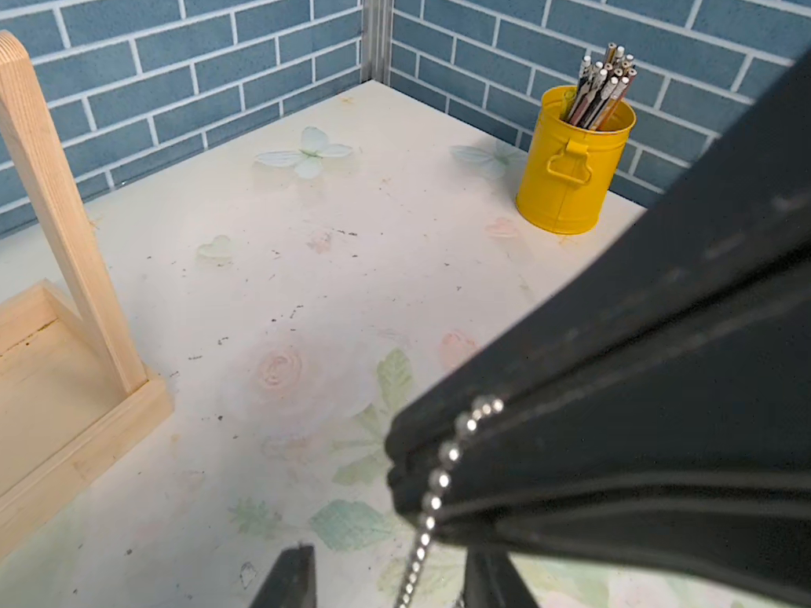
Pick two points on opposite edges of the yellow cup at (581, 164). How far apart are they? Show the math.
True span ≈ 8.5 cm
Endpoints: (529, 150), (614, 174)
Span in the image = √((614 − 529)² + (174 − 150)²) = 88 px
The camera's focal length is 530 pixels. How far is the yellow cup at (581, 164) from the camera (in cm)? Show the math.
Depth = focal length × true span ÷ span in the image = 530 × 8.5 ÷ 88 = 51.2 cm
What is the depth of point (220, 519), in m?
0.333
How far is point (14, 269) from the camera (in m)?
0.473
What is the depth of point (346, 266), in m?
0.504
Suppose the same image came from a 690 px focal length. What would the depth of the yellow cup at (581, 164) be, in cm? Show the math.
Depth = focal length × true span ÷ span in the image = 690 × 8.5 ÷ 88 = 66.6 cm
